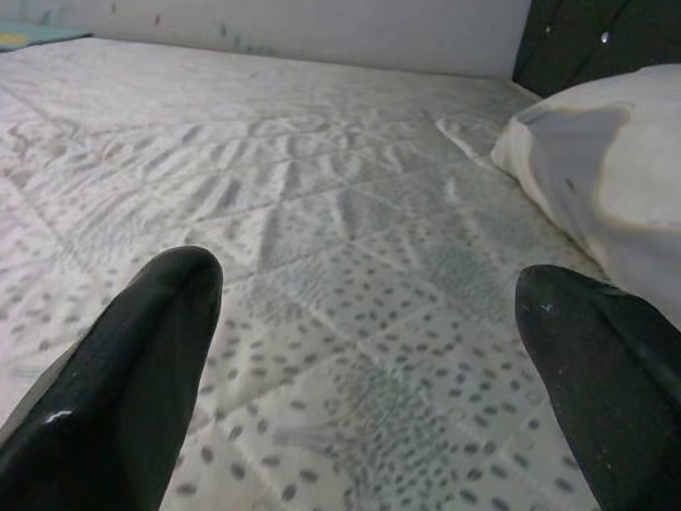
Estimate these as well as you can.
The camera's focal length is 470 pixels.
What distance is there between the pillow at [624, 171] and the spot at [612, 103]? Measure in mm. Format: JSON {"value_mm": 118}
Give me the depth of the pillow at [624, 171]. Measure in mm. Format: JSON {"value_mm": 377}
I want to know how far the spot at [470, 263] is from the spot at [249, 247]. Measure in mm. Format: JSON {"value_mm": 193}
Range to the spot at [527, 423]? Measure in mm. Format: JSON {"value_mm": 264}
What is the true 3D distance from the spot at [230, 356] to the spot at [527, 423]? Measure in mm. Format: JSON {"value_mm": 174}
How far away does the spot at [249, 247] sit from the point where this was shot? Measure in mm. Format: JSON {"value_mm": 392}
Please tell me the depth of the spot at [230, 356] as seen from the camera. Measure in mm. Format: JSON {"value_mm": 278}
